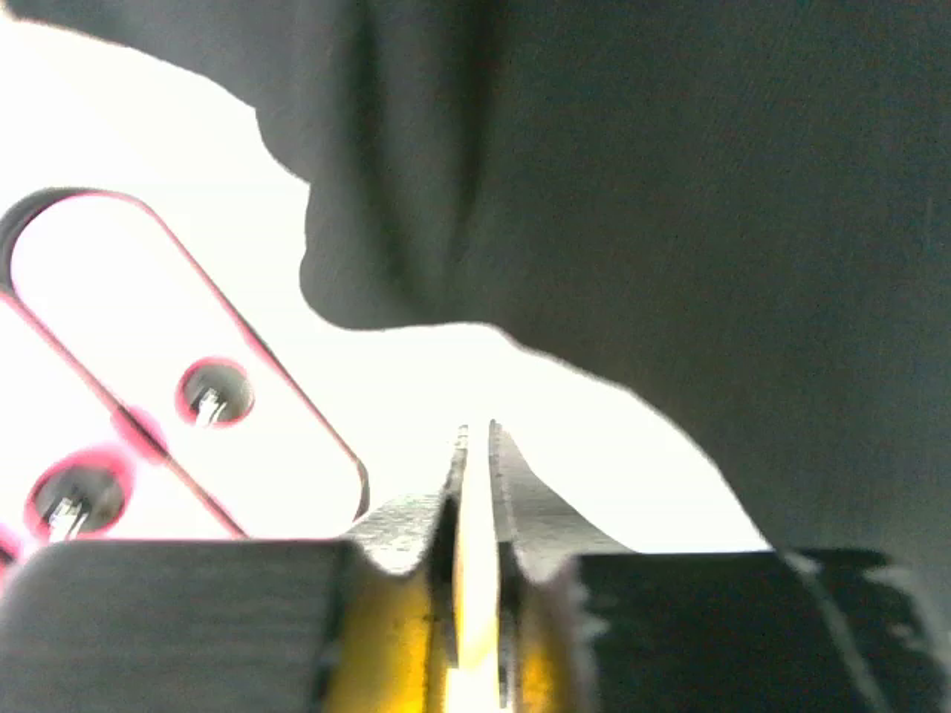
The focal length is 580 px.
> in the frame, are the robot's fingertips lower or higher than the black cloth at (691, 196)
In the frame, the robot's fingertips appear lower than the black cloth at (691, 196).
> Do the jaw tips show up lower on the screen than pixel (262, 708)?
No.
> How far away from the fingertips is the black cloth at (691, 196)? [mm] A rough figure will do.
80 mm, roughly.
